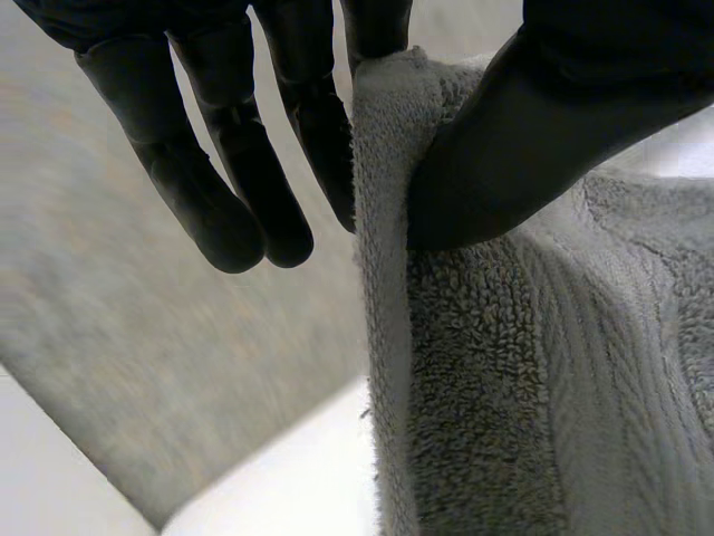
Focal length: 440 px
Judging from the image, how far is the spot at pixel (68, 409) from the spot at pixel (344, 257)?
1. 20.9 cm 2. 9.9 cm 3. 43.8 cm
3.

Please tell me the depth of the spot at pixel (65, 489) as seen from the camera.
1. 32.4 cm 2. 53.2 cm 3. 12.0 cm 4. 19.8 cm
2.

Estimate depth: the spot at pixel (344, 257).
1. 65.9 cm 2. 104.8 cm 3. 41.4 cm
1.

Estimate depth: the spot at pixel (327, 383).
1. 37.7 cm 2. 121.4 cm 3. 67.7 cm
3.

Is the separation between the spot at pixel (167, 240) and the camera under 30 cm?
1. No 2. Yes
1.

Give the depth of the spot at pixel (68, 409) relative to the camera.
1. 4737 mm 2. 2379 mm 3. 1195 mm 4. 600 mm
4.

